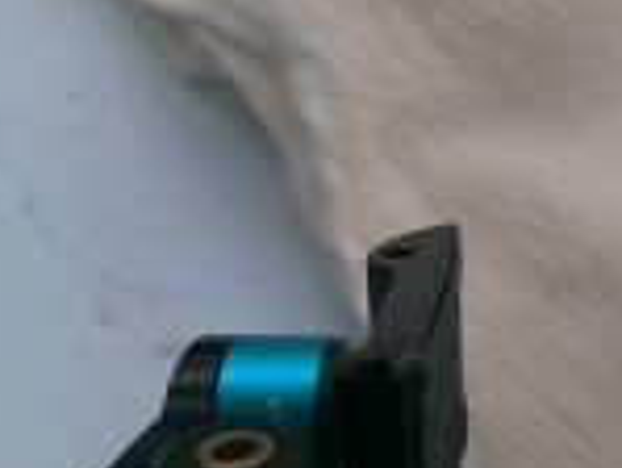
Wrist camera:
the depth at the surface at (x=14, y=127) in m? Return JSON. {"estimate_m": 0.199}
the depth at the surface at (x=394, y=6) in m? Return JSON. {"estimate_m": 0.188}
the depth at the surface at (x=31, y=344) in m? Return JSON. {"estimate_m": 0.170}
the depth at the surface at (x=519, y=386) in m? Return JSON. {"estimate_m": 0.153}
